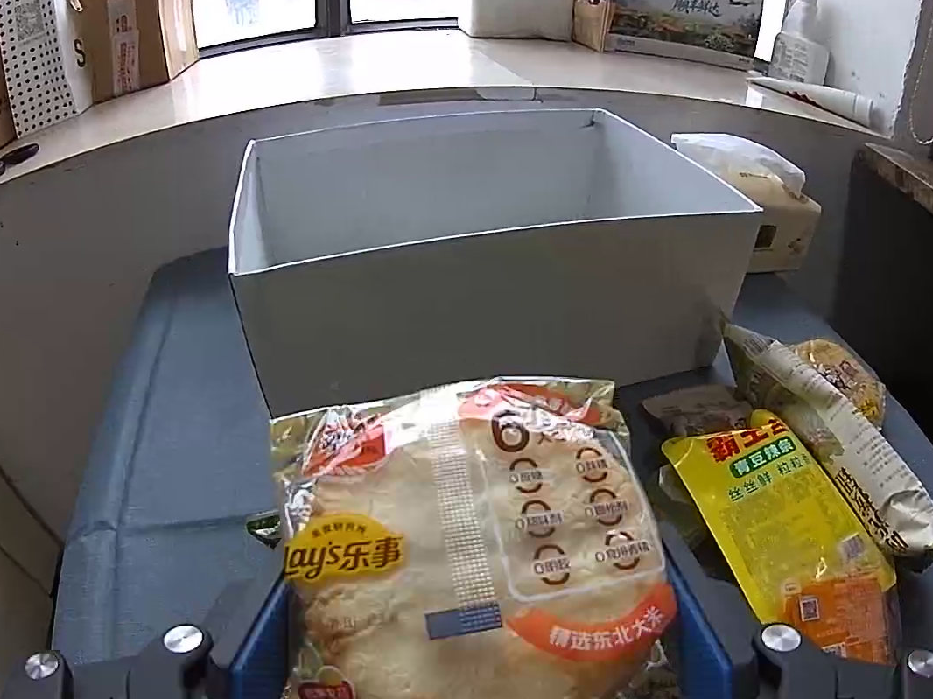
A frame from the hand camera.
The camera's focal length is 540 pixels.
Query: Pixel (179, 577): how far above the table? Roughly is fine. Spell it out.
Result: Zero centimetres.
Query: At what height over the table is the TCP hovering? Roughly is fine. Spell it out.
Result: Twelve centimetres.
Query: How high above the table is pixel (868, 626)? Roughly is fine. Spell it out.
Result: Four centimetres.
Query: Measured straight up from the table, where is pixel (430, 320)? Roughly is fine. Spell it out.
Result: Eight centimetres.
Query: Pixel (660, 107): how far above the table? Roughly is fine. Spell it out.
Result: Twelve centimetres.
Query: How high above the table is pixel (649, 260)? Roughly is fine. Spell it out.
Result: Ten centimetres.
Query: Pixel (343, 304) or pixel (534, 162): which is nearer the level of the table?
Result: Pixel (534, 162).
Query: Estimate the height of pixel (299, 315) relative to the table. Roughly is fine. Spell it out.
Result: Ten centimetres.
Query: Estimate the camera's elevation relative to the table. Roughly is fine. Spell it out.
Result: Twenty-three centimetres.
